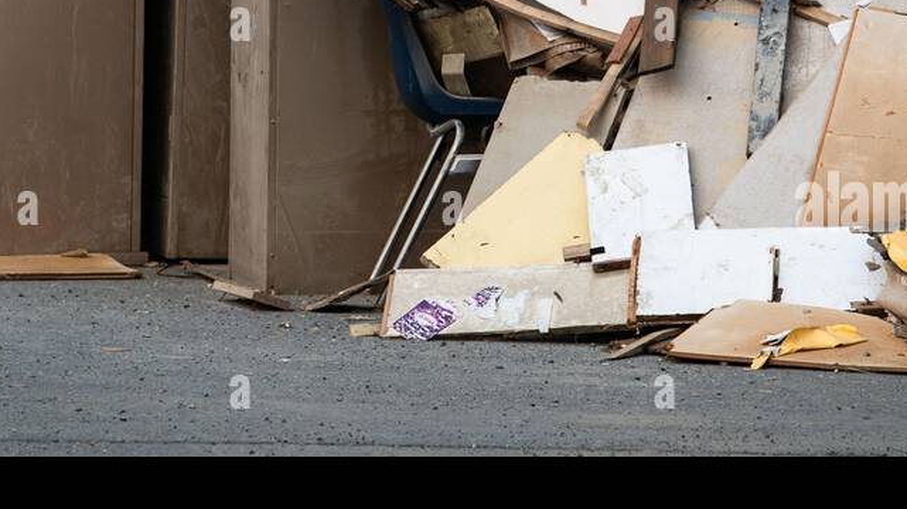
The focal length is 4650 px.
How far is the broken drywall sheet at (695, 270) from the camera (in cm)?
1292.2
